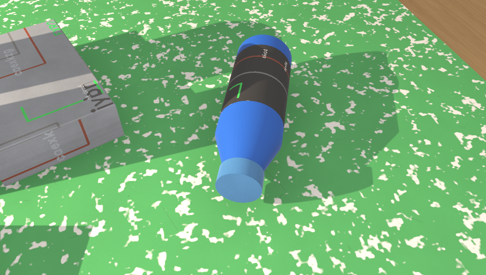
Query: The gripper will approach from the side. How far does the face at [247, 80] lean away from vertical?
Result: approx. 75°
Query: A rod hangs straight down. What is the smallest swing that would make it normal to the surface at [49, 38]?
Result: approx. 0°
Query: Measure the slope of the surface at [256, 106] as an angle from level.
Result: approx. 10°
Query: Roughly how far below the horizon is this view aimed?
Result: approx. 46°
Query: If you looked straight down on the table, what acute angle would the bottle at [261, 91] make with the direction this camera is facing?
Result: approx. 8°
